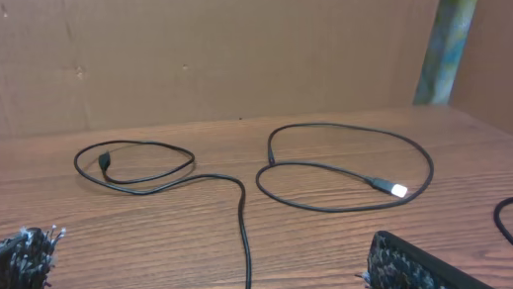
Tell me the gap between the fingertips and the small plug near [392, 189]. Reply in plain English.
Straight-line range from the fingertips to the small plug near [392, 189]: 15.3 in.
